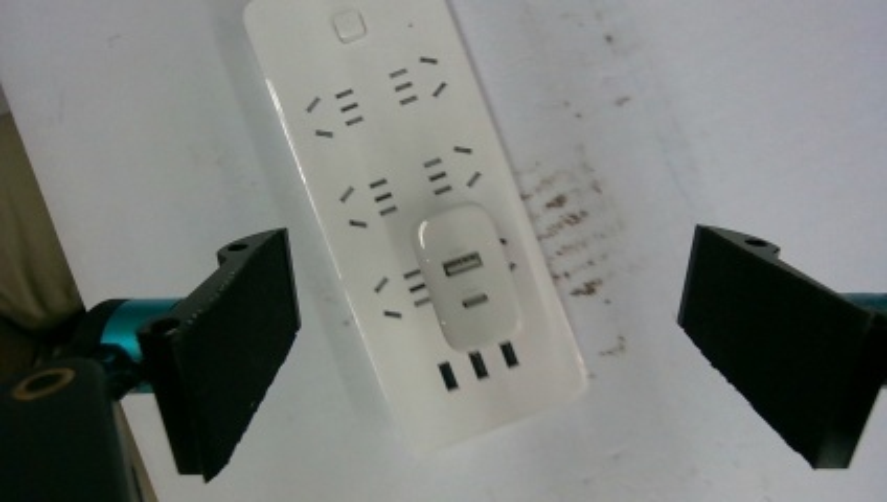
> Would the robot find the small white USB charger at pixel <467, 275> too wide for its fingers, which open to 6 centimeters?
No
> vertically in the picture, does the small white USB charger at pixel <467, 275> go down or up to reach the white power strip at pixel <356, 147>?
up
